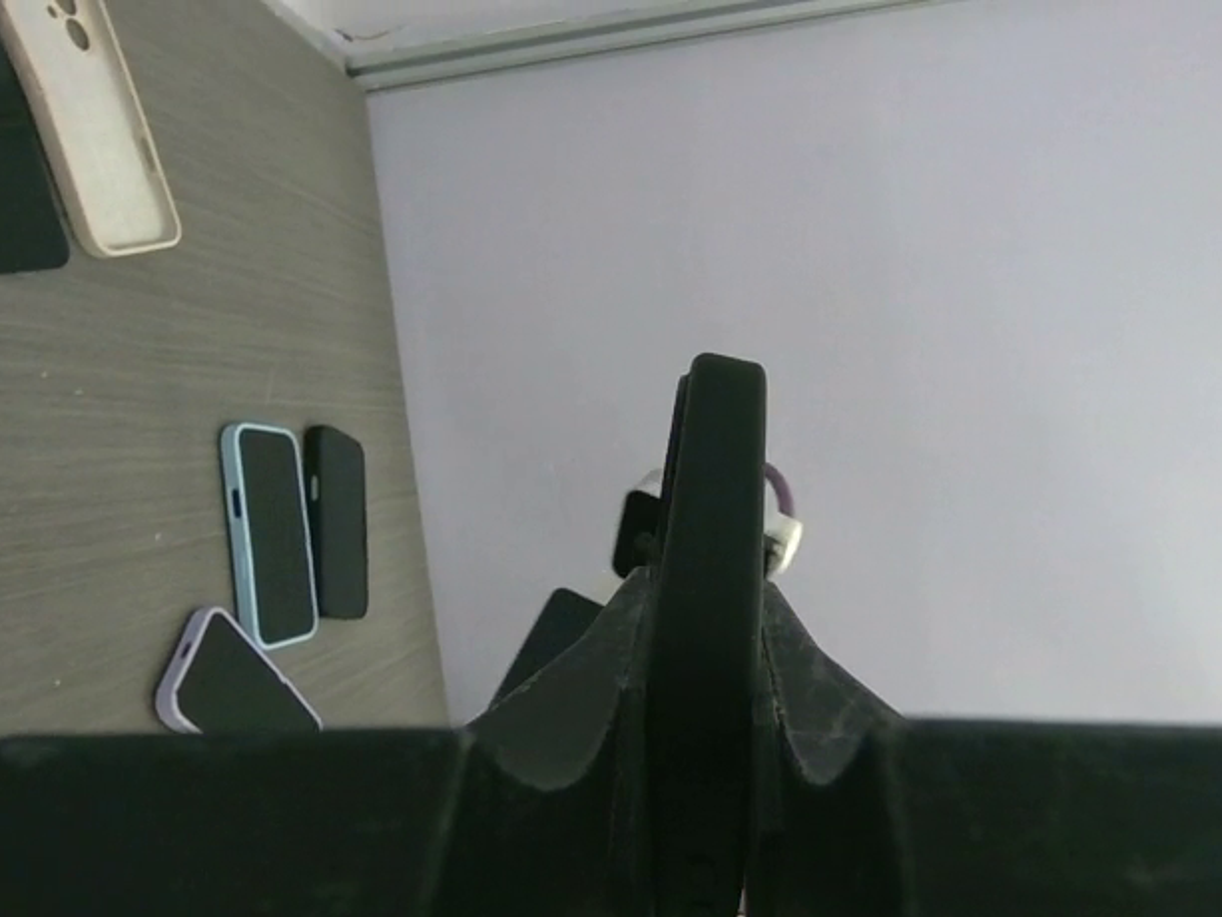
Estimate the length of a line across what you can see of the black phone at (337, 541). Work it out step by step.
Real size ≈ 15.1 cm
Opposite edges: (333, 427), (340, 618)
Size in the image = sqrt((340 - 333)^2 + (618 - 427)^2) = 191 px
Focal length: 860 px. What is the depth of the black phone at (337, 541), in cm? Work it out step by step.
Distance = focal length * real size / size in the image = 860 * 15.1 / 191 = 68.0 cm
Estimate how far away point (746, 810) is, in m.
0.093
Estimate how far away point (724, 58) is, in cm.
86.3
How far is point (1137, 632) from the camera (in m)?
0.872
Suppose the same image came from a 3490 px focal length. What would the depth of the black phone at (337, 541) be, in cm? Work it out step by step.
Distance = focal length * real size / size in the image = 3490 * 15.1 / 191 = 275.9 cm
